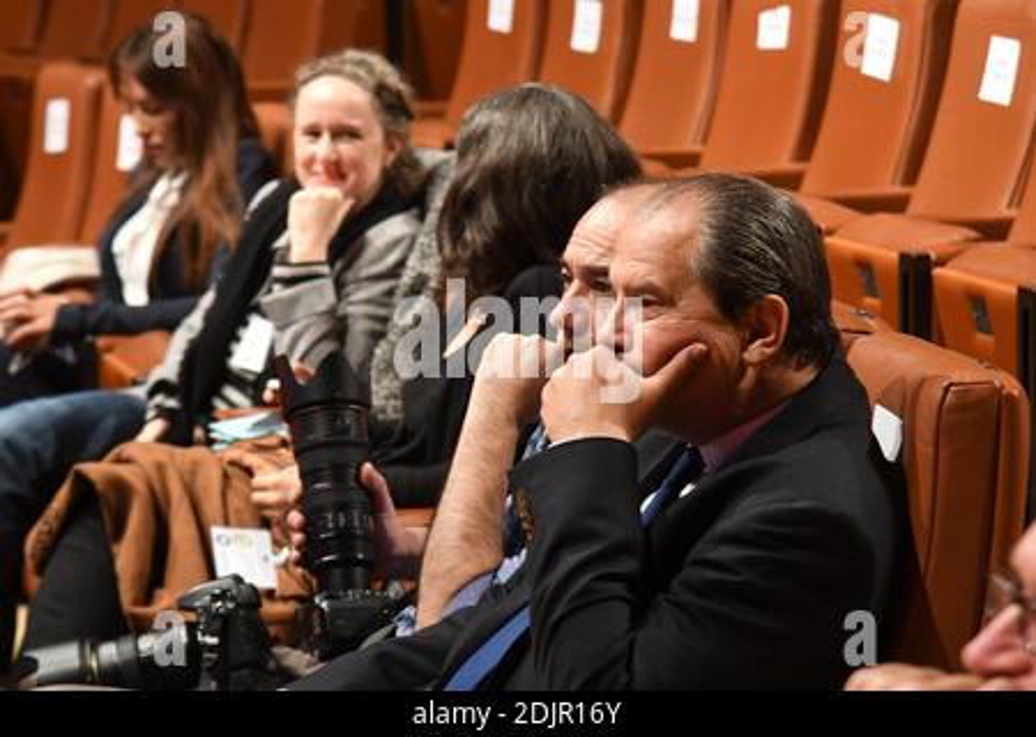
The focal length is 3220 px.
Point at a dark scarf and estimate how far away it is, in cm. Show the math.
Position in the image: (247, 289)
Opposite edges: (169, 441), (383, 187)
Apparent span = √((383 - 169)² + (441 - 187)²) = 332 px
Physical span ≈ 46.2 cm
Depth = focal length × physical span / apparent span = 3220 × 46.2 / 332 = 448.1 cm
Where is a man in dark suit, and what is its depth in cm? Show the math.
Position in the image: (691, 535)
Opposite edges: (539, 687), (811, 226)
Apparent span = √((811 - 539)² + (687 - 226)²) = 535 px
Physical span ≈ 48.9 cm
Depth = focal length × physical span / apparent span = 3220 × 48.9 / 535 = 294.3 cm
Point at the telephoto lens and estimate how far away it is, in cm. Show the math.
Position in the image: (334, 505)
Opposite edges: (323, 362), (348, 650)
Apparent span = √((348 - 323)² + (650 - 362)²) = 289 px
Physical span ≈ 31.1 cm
Depth = focal length × physical span / apparent span = 3220 × 31.1 / 289 = 346.5 cm
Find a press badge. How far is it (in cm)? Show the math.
Position in the image: (245, 556)
Opposite edges: (210, 530), (275, 576)
Apparent span = √((275 - 210)² + (576 - 530)²) = 80 px
Physical span ≈ 9.8 cm
Depth = focal length × physical span / apparent span = 3220 × 9.8 / 80 = 394.5 cm
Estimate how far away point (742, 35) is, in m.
5.228
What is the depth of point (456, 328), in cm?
385.1
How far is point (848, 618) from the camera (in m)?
2.829
